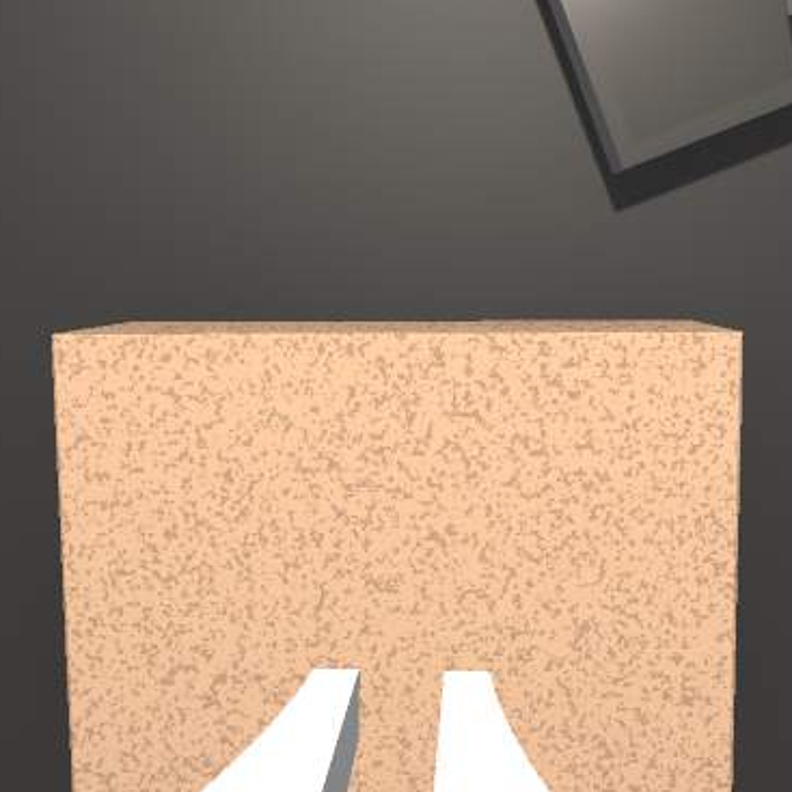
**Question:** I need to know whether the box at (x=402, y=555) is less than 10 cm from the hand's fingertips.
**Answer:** yes

